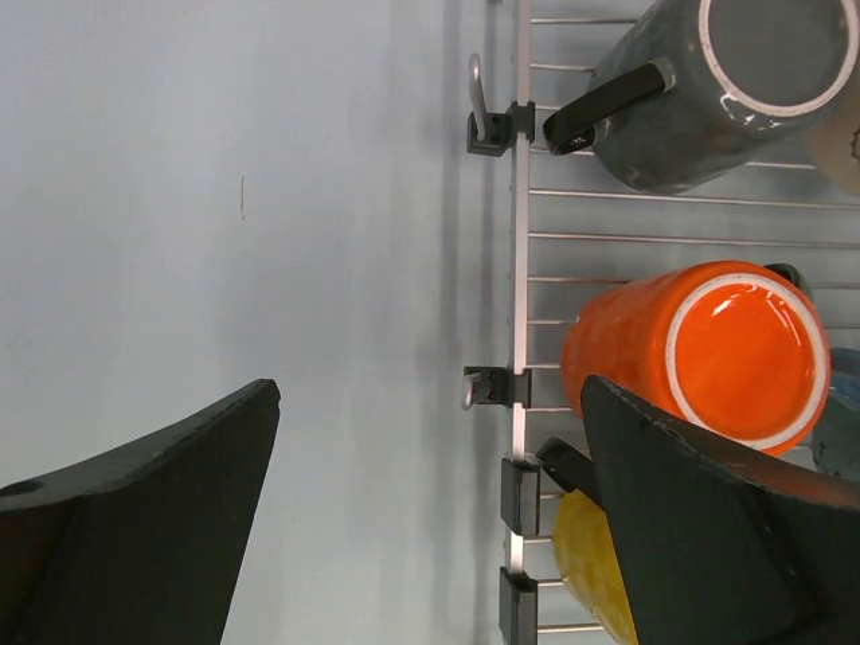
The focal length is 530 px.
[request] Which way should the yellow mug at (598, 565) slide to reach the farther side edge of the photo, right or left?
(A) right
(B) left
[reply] B
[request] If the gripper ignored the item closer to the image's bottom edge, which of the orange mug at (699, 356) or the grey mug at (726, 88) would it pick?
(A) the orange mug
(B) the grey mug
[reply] B
